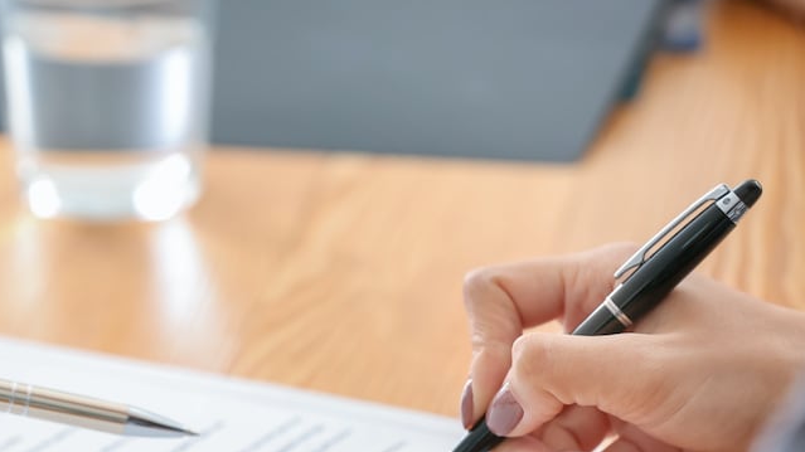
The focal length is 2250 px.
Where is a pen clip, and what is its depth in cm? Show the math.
Location: (667, 232)
Endpoints: (614, 278), (725, 184)
Size in the image = √((725 − 614)² + (278 − 184)²) = 145 px
True size ≈ 4.1 cm
Distance = focal length × true size ÷ size in the image = 2250 × 4.1 ÷ 145 = 63.6 cm
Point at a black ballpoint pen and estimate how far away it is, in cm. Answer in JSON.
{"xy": [631, 296], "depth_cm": 62.3}
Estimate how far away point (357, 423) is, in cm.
68.4
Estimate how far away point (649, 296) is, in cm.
62.2
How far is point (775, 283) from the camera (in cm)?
74.9
